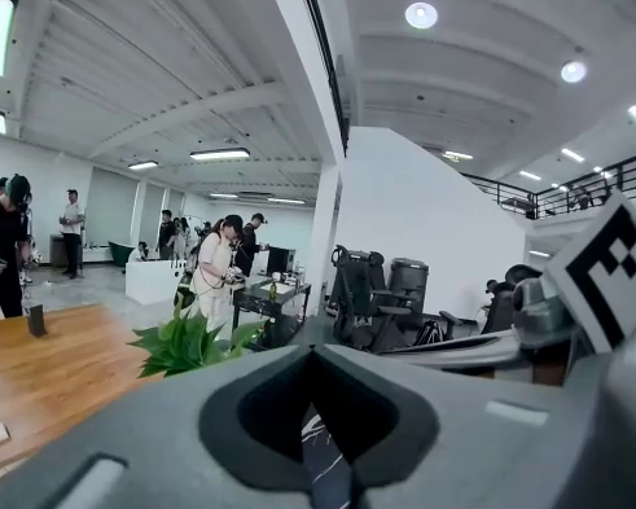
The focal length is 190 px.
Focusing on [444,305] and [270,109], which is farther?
[444,305]

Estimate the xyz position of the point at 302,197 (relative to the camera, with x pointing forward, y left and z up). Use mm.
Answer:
(4949, 400, 1484)

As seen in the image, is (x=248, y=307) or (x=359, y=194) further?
(x=359, y=194)

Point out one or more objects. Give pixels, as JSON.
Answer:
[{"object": "plant", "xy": [184, 342]}]

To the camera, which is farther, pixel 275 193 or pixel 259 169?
pixel 275 193

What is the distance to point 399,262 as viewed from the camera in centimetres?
293.0

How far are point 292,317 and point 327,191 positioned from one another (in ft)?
6.399

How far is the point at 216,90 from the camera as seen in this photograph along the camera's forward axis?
5.150 feet

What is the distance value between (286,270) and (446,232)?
9.978 ft

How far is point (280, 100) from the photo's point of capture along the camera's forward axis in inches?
59.90

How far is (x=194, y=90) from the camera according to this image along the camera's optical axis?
1523 millimetres

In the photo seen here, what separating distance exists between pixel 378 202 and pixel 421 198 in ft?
2.681

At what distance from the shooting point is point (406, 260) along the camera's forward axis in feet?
9.758

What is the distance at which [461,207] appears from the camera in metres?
3.210

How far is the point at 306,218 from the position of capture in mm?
5347

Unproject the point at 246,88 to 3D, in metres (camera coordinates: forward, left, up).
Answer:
(1.545, 0.705, 1.675)

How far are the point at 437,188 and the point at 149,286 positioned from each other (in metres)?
5.430

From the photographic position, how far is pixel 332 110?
2.041m
